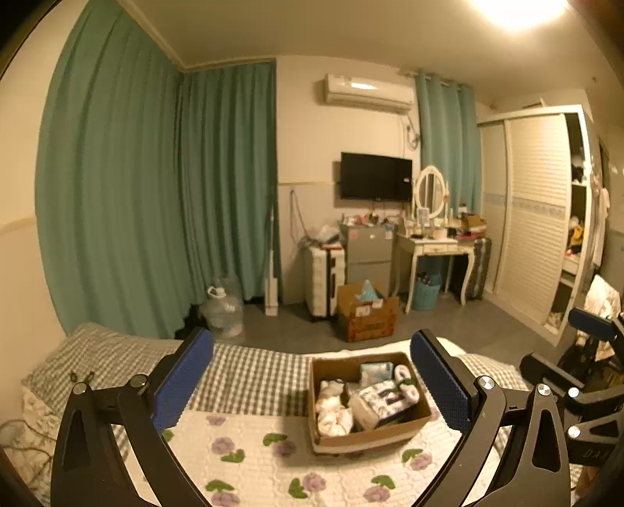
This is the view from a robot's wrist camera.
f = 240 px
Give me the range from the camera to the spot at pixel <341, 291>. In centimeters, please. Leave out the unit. 191.8
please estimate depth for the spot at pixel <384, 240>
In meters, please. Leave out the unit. 1.920
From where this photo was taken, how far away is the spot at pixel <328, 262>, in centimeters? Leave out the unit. 184.3
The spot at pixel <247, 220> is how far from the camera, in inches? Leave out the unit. 84.8
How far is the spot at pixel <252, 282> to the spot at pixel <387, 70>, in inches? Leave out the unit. 103.2
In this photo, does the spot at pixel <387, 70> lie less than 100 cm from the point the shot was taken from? no
